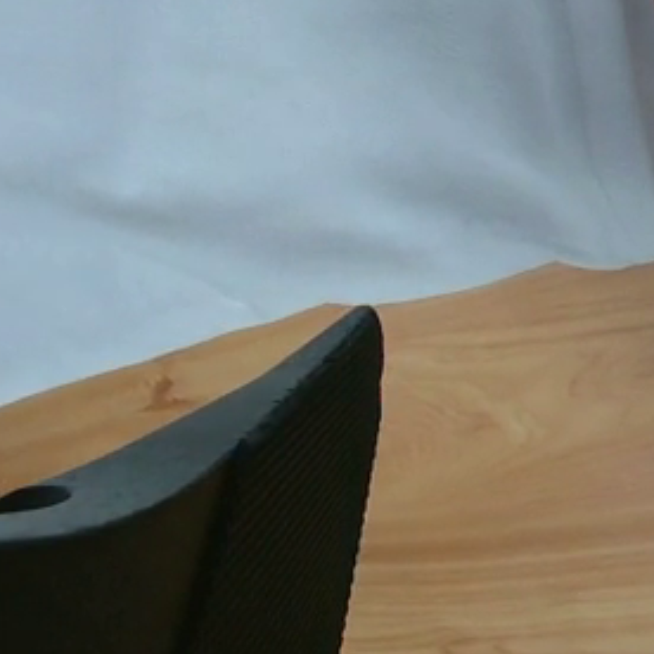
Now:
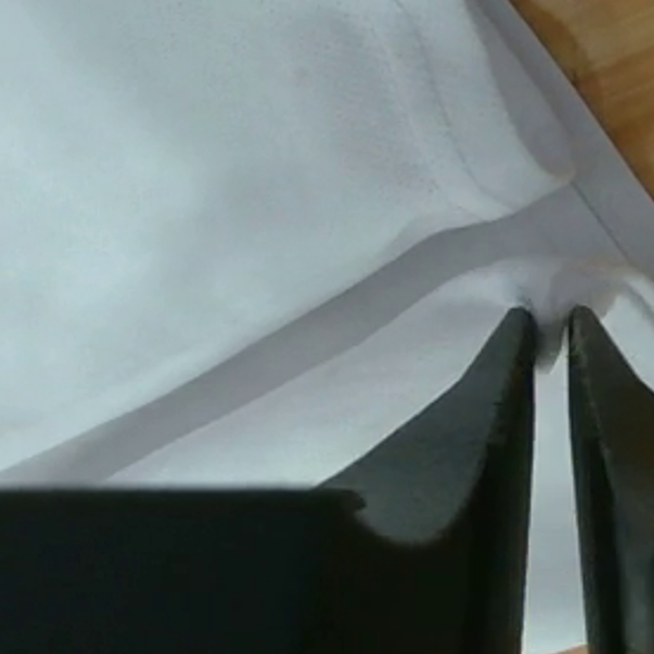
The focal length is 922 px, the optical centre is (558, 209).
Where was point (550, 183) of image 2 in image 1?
moved
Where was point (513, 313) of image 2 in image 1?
moved
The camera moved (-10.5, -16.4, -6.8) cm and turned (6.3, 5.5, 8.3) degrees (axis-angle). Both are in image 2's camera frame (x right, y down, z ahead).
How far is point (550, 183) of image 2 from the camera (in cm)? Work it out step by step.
Same point in image 1: it moved, so can't triangulate
Depth: about 15.4 cm
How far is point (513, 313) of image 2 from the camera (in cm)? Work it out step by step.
Same point in image 1: it moved, so can't triangulate
Depth: about 16.1 cm
